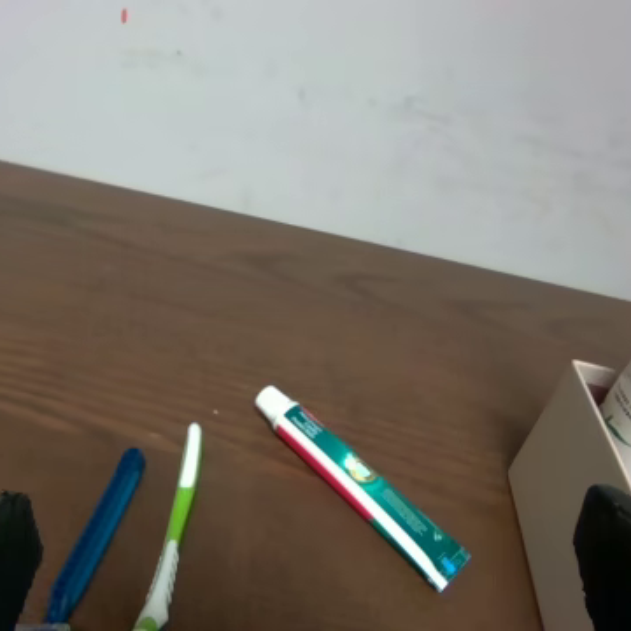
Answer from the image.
- the razor at (102,524) distance along gripper axis (centimeters): 12.2
- gripper-frame in-plane TCP move to the razor at (102,524) (centimeters): left by 8.8, down by 12.9
